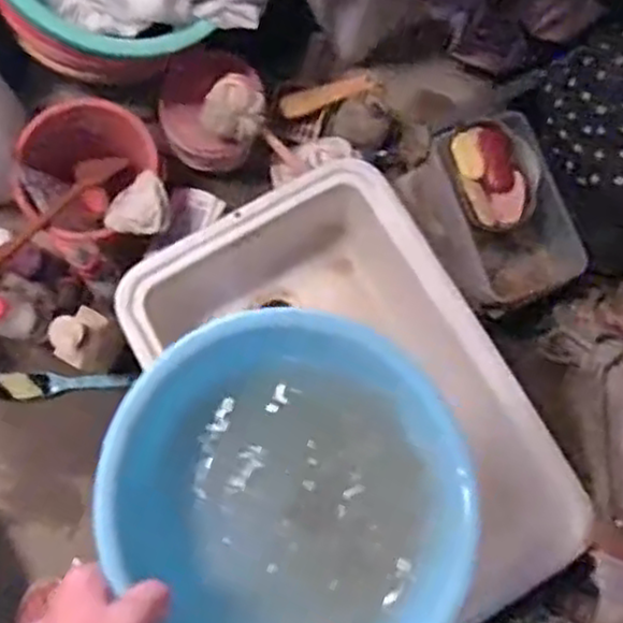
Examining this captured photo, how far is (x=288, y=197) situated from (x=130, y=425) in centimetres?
60.4

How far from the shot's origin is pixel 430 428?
0.551 meters

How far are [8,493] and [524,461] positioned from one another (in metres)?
0.795

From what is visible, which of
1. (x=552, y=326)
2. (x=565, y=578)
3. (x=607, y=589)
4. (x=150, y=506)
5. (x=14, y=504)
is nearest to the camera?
(x=150, y=506)

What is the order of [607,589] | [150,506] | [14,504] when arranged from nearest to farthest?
[150,506] < [607,589] < [14,504]

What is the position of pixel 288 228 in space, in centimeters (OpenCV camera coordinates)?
(-3.6, -12.3, 112.2)

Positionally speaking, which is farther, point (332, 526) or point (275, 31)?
point (275, 31)

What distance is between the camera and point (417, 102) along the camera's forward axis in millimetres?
1350

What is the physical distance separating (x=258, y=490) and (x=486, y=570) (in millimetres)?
546

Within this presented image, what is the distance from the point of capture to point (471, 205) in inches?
39.63

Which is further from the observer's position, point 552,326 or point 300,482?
point 552,326

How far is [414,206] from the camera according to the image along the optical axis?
1.173m

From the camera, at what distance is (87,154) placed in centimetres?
112.6

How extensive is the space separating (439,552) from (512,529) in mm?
501

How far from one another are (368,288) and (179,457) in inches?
27.04

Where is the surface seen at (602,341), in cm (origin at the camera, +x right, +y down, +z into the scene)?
(33.8, 3.4, 92.4)

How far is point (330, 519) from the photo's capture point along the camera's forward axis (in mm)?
556

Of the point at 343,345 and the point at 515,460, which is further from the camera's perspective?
the point at 515,460

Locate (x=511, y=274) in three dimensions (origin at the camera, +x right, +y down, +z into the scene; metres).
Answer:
(0.287, -0.054, 1.130)

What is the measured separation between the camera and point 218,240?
1.007 meters

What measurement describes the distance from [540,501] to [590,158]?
0.424 metres

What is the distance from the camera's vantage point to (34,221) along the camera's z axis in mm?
1043

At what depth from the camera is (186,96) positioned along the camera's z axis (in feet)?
3.947
